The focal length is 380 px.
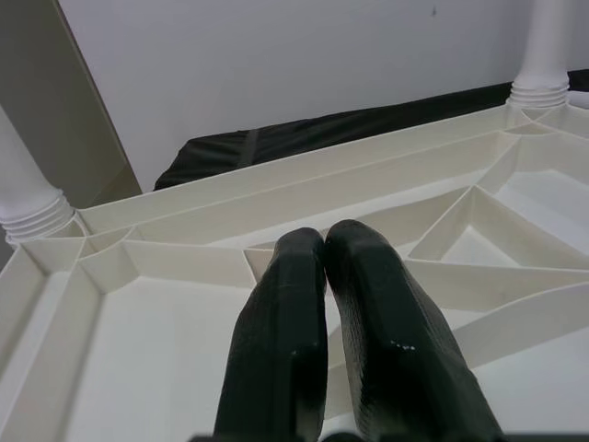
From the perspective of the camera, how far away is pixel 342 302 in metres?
0.080

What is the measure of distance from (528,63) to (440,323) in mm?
350

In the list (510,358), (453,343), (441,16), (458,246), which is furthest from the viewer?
(441,16)

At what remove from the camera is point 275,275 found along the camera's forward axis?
0.238 ft

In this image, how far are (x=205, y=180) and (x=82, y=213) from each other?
0.303ft

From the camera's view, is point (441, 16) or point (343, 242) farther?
point (441, 16)

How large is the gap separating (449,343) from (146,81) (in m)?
0.671

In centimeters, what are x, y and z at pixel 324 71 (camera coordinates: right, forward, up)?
(4.7, 59.1, 23.6)

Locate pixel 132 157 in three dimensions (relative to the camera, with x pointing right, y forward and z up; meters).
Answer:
(-0.302, 0.696, 0.118)

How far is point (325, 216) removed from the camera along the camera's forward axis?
0.917 ft

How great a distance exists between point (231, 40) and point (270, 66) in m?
0.070

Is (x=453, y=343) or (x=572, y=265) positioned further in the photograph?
(x=572, y=265)

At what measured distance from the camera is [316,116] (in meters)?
0.629

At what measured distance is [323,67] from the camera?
0.588m

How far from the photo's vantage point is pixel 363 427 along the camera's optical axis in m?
0.072

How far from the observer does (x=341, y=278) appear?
8.0 cm

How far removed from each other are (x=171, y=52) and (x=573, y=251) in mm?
605

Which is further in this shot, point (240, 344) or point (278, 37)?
point (278, 37)

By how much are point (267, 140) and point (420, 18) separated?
11.22 inches

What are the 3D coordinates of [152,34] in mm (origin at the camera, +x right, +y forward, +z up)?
(-222, 583, 291)

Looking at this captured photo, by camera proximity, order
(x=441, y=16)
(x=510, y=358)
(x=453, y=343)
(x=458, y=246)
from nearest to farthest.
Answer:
(x=453, y=343)
(x=510, y=358)
(x=458, y=246)
(x=441, y=16)

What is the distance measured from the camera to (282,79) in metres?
0.603

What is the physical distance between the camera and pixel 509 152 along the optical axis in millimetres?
280
